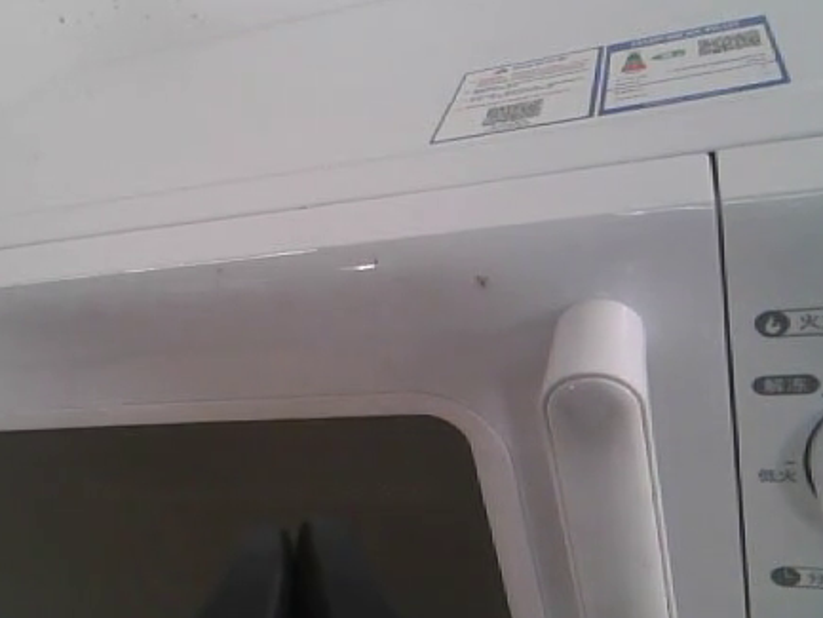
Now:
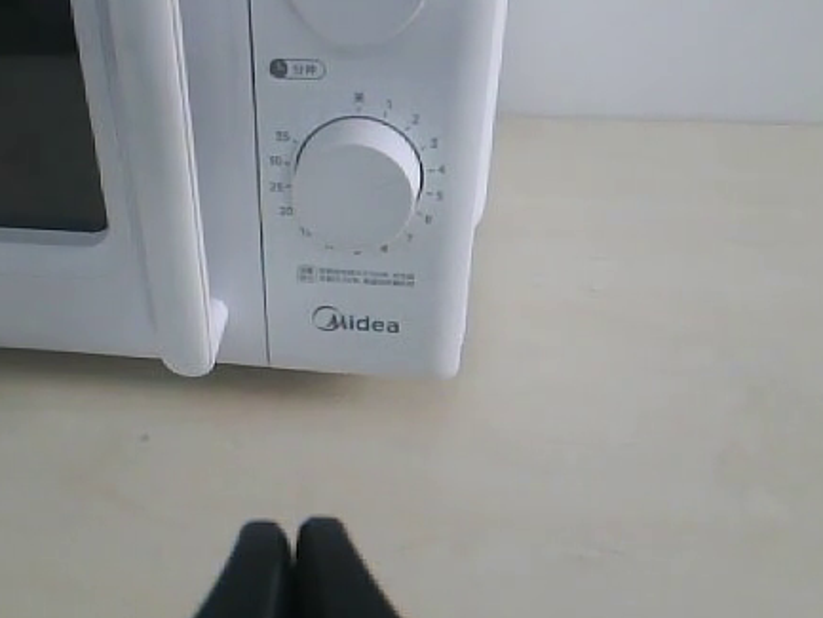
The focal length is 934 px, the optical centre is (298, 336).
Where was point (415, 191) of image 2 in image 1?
out of view
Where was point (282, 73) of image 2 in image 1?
[791, 581]
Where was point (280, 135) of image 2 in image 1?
out of view
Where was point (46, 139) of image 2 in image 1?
out of view
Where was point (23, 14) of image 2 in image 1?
[433, 514]
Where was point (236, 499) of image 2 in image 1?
out of view
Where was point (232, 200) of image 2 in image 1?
out of view
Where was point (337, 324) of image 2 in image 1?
out of view
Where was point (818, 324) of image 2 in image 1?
out of view
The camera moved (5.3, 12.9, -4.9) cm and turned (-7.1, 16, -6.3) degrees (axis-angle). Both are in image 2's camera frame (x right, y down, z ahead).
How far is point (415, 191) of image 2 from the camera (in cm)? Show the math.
Match in image 1: out of view, so can't triangulate
Estimated depth ≈ 33.0 cm
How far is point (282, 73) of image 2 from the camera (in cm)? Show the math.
Match in image 1: (791, 581)
Lens distortion: small
Corrected for the turn = (791, 581) rotated by (7.1, -16, 6.3) degrees = (466, 476)
Parallax in y = 476 - 73 = 403 px
Pixels from centre = 476 - 336 = 140 px
Depth = (focal length × move down - pixels from centre × move ahead) / parallax = (934 × 12.9 - 140 × (-4.9)) / 403 = (12048.6 - (-686)) / 403 = 12734.6 / 403 = 31.6 cm
